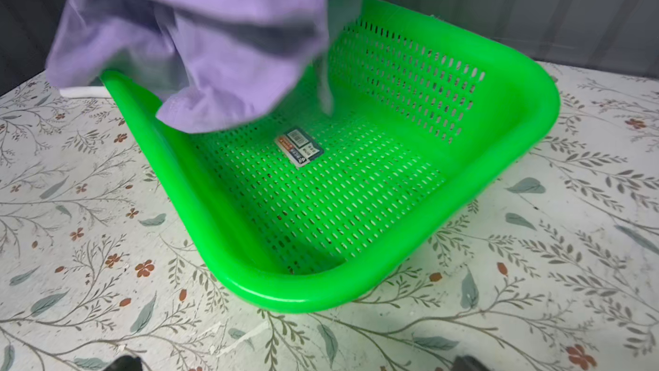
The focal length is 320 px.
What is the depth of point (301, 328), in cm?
23.3
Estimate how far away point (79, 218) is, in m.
0.33
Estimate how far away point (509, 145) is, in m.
0.19
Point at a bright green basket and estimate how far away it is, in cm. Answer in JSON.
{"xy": [446, 103], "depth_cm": 29.0}
